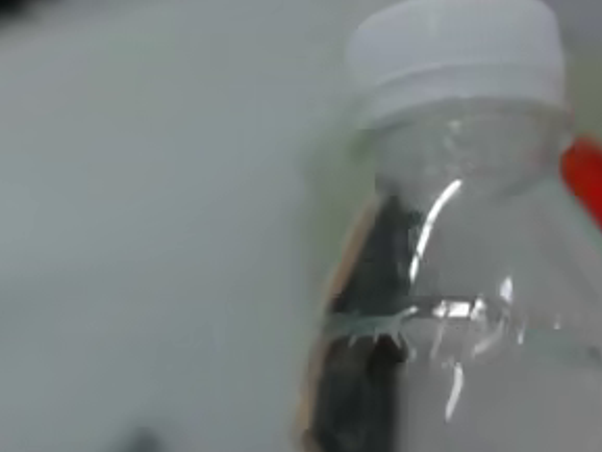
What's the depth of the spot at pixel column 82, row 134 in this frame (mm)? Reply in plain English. The spot at pixel column 82, row 134 appears at a camera distance of 754 millimeters.
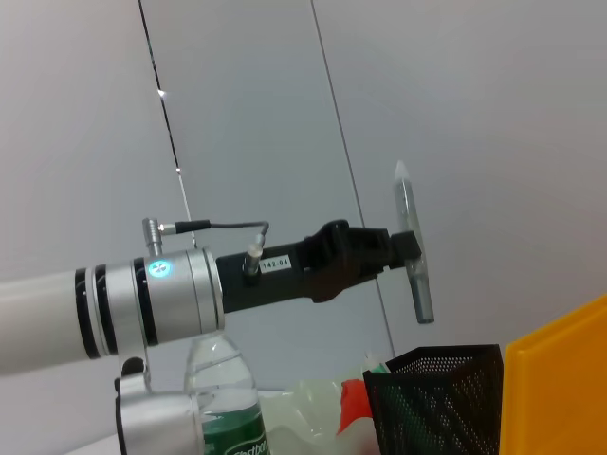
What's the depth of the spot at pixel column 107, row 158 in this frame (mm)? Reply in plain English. The spot at pixel column 107, row 158 appears at a camera distance of 948 millimeters.
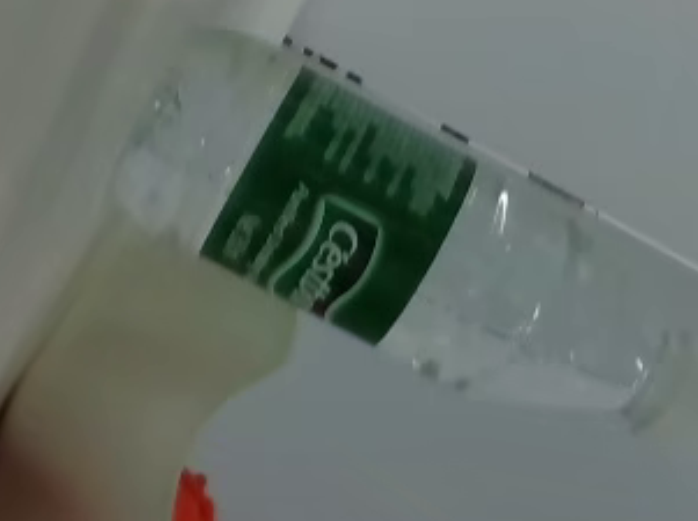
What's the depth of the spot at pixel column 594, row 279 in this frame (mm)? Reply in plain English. The spot at pixel column 594, row 279 appears at a camera distance of 375 millimeters.
